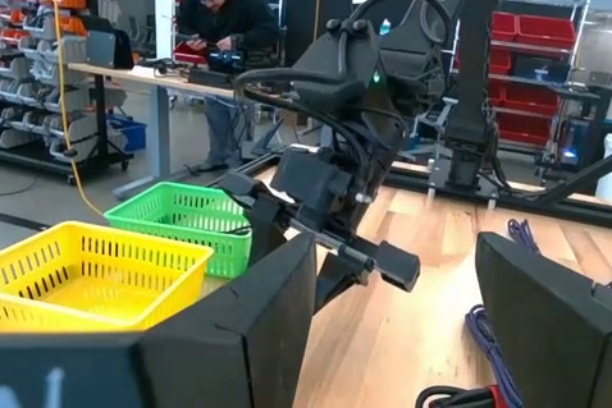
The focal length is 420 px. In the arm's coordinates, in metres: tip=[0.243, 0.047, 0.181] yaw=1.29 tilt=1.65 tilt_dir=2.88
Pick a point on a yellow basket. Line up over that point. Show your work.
Yellow basket: at (90, 278)
Where the gripper would land: below the image
Error right in the image ~ -0.249 m
Error up in the image ~ 0.250 m
Image right, in the arm's axes = (cos(yaw), sin(yaw)) = (cos(1.29), sin(1.29)) = (0.277, 0.961)
Image up, in the arm's axes = (-sin(yaw), cos(yaw)) = (-0.961, 0.277)
Move = error right * image right + error up * image up = -0.249 * (0.277, 0.961) + 0.250 * (-0.961, 0.277) = (-0.309, -0.170) m
Goal = tip + move = (0.243, 0.047) + (-0.309, -0.170) = (-0.066, -0.123) m
Length of the move = sqrt((-0.309)**2 + (-0.170)**2) = 0.353 m
Lined up to begin with (within 0.02 m)? 0.353 >= 0.02, so no
